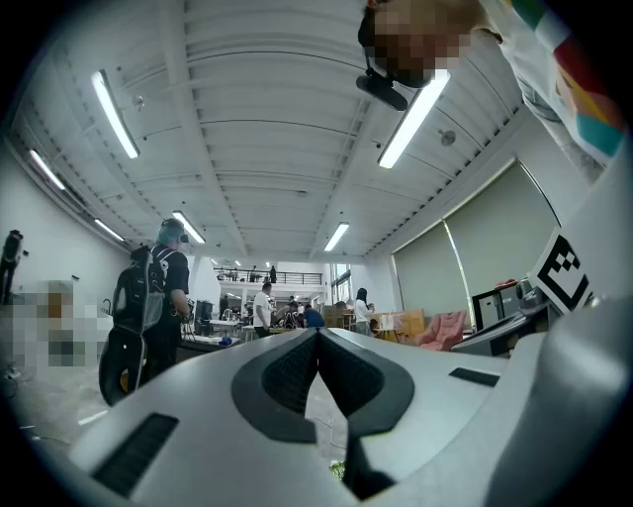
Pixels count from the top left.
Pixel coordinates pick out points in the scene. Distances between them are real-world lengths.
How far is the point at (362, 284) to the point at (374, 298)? As the crow flies, the point at (362, 284) to the point at (374, 298) is 0.69 m.
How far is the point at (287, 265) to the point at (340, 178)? As the crow flies, the point at (287, 265) to the point at (340, 178) is 3.54 m.
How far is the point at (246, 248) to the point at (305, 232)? As the crow flies, the point at (246, 248) to the point at (305, 232) is 1.87 m.
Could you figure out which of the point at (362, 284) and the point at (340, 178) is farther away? For the point at (362, 284) versus the point at (340, 178), the deeper object is the point at (362, 284).
